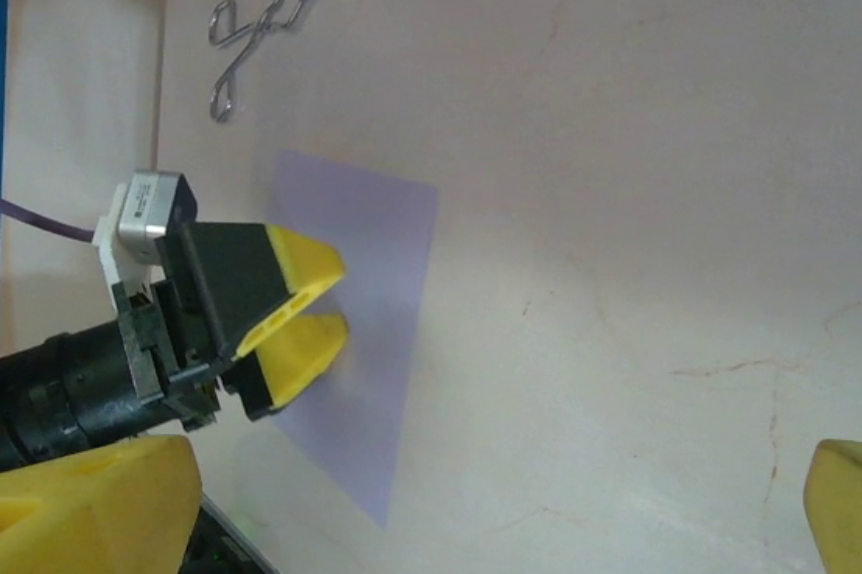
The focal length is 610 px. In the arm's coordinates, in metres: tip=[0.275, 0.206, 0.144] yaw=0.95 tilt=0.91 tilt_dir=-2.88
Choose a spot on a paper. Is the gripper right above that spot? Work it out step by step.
Paper: pixel (375, 217)
Spot straight below the gripper: (804, 376)
Gap right in the picture ≈ -0.232 m
Gap up in the picture ≈ 0.066 m
Picture right, in the arm's axes = (cos(yaw), sin(yaw)) = (cos(0.95), sin(0.95)) = (0.582, 0.813)
Picture up, in the arm's axes = (-sin(yaw), cos(yaw)) = (-0.813, 0.582)
Move = gap right × picture right + gap up × picture up = -0.232 × (0.582, 0.813) + 0.066 × (-0.813, 0.582) = (-0.189, -0.150) m
New position = tip + move = (0.275, 0.206) + (-0.189, -0.150) = (0.086, 0.056) m
Length of the move = √((-0.189)² + (-0.150)²) = 0.241 m
Lined up (within 0.02 m)? 0.241 ≥ 0.02, so no
